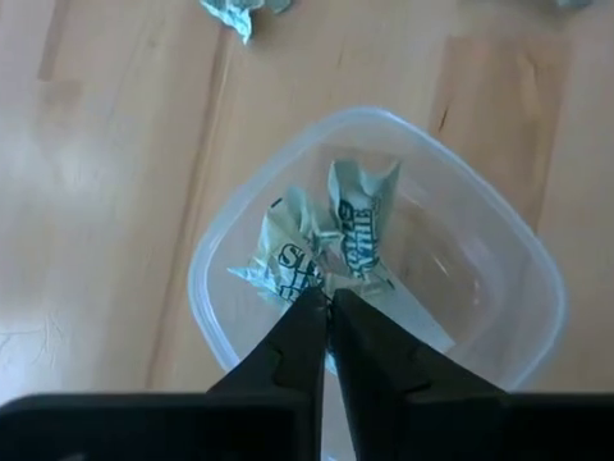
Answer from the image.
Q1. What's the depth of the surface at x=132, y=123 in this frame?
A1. It's roughly 0.205 meters from the lens.

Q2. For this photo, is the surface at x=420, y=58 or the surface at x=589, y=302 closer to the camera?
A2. The surface at x=589, y=302 is closer to the camera.

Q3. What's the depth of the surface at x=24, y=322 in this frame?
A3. Around 0.212 meters.

